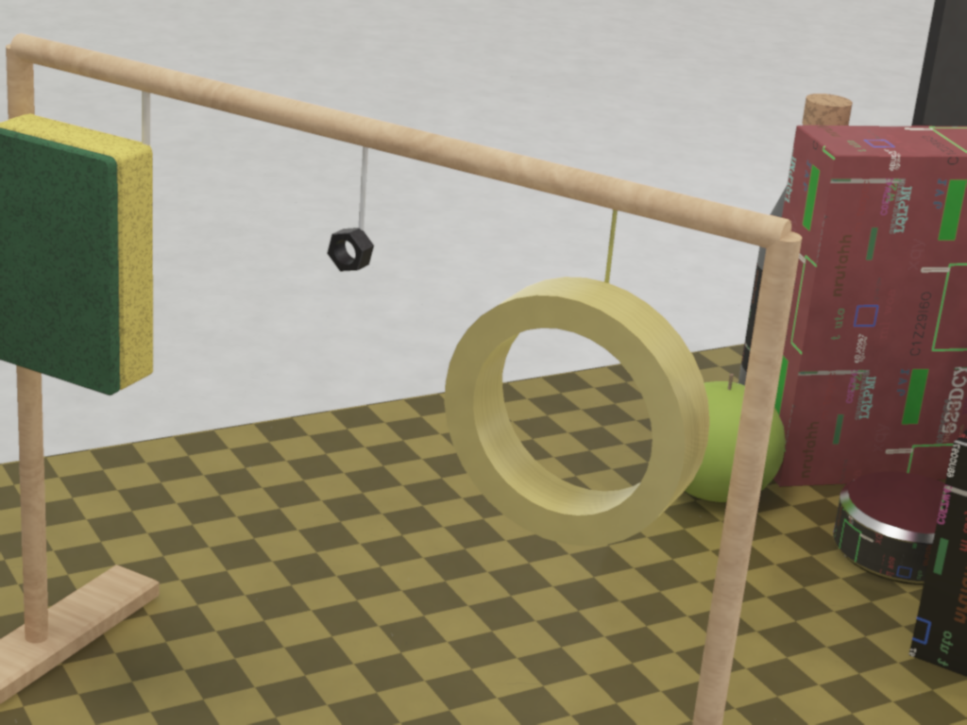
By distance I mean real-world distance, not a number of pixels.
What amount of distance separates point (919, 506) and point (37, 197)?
56.5 centimetres

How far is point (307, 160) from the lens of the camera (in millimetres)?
3816

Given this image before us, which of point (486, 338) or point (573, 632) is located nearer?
point (486, 338)

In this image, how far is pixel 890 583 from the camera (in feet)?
3.412

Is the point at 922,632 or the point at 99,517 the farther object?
the point at 99,517

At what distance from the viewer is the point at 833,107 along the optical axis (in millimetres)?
1123

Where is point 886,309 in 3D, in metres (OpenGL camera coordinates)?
(0.251, 0.033, -1.101)

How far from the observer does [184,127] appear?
395.4 cm

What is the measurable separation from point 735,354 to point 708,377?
0.052m

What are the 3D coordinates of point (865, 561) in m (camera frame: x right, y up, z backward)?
(0.226, -0.118, -1.044)

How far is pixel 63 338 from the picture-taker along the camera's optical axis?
2.555 feet

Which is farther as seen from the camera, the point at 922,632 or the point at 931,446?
the point at 931,446

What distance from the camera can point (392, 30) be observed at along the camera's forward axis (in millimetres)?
4914

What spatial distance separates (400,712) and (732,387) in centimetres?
33.2

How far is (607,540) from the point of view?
0.678 meters

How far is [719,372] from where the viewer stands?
1.299 m

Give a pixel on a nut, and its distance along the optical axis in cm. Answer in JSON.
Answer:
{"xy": [359, 245], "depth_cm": 70.9}

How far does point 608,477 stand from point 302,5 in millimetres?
4165
